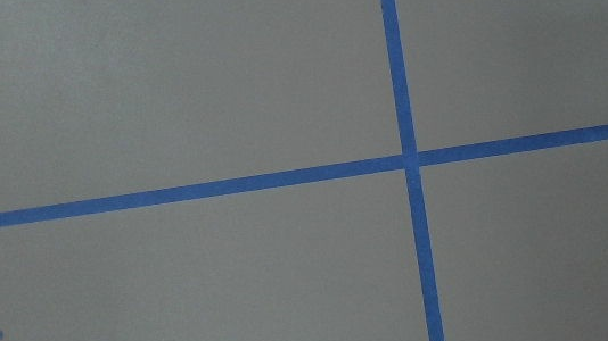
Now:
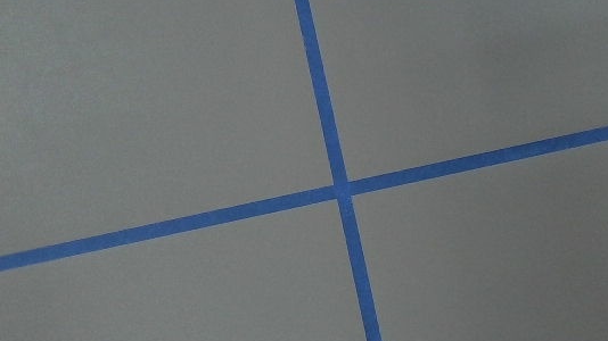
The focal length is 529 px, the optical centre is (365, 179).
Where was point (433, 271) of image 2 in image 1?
[498, 249]
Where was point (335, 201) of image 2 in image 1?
[402, 172]
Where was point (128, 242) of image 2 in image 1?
[194, 197]
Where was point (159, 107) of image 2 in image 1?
[232, 64]
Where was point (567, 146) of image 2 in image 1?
out of view
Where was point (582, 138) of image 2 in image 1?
out of view
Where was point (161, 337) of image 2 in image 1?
[221, 293]
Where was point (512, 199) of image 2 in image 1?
[589, 182]
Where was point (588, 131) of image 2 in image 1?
out of view
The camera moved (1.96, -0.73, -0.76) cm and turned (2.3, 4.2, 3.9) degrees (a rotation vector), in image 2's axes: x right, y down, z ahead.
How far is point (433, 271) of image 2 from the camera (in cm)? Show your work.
In image 1: (498, 249)
Lens distortion: small
Without the rotation = (498, 249) rotated by (-2.3, -4.2, -3.9) degrees = (463, 262)
Parallax in x = 463 − 433 = 30 px
Pixels from centre = 463 − 365 = 98 px
Depth = (focal length × move right − pixels from centre × move ahead) / parallax = (529 × 1.96 − 98 × (-0.76)) / 30 = (1036.84 − (-74.48)) / 30 = 1111.32 / 30 = 37.0 cm
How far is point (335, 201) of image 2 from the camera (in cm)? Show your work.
In image 1: (402, 172)
Lens distortion: small
Without the rotation = (402, 172) rotated by (-2.3, -4.2, -3.9) degrees = (363, 192)
Parallax in x = 363 − 335 = 28 px
Pixels from centre = 363 − 365 = -2 px
Depth = (focal length × move right − pixels from centre × move ahead) / parallax = (529 × 1.96 − (-2) × (-0.76)) / 28 = (1036.84 − 1.52) / 28 = 1035.32 / 28 = 37.0 cm
